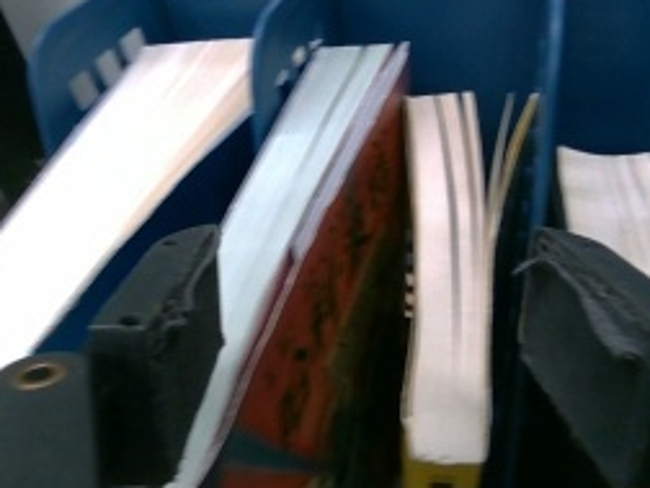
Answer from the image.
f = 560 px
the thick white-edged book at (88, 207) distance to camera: 6 inches
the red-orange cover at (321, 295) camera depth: 6 inches
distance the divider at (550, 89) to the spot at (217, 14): 6 inches
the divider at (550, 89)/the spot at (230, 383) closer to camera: The spot at (230, 383)
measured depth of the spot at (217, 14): 10 inches
